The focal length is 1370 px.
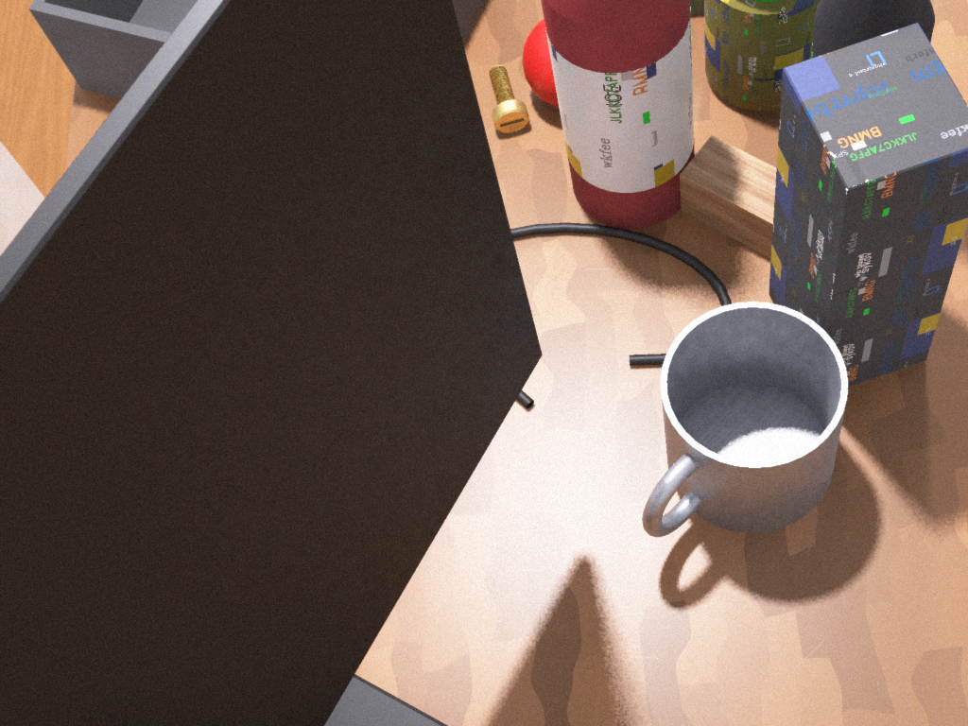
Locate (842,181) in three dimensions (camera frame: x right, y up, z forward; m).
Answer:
(0.153, 0.078, 0.585)

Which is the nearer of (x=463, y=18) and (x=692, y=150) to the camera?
(x=692, y=150)

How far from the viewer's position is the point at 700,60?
883mm

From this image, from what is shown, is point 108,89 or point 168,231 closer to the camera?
point 168,231

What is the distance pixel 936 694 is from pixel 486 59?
486 mm

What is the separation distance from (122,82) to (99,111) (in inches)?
1.31

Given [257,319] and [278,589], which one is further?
[278,589]

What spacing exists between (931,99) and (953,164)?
0.031m

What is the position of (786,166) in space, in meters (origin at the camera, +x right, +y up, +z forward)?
(0.147, 0.096, 0.667)

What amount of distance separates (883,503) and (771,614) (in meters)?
0.087

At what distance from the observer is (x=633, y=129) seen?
29.27 inches

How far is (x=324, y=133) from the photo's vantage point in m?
0.394

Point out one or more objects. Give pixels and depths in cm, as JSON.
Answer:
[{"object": "box", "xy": [870, 198], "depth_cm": 59.3}, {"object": "bolt", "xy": [507, 106], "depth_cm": 86.1}]

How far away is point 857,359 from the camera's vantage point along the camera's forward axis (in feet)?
2.417

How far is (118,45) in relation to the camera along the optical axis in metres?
0.877

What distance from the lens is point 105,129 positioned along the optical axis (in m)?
0.318

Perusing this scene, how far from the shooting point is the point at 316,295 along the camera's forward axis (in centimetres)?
42.8

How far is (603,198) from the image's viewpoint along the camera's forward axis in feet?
2.660
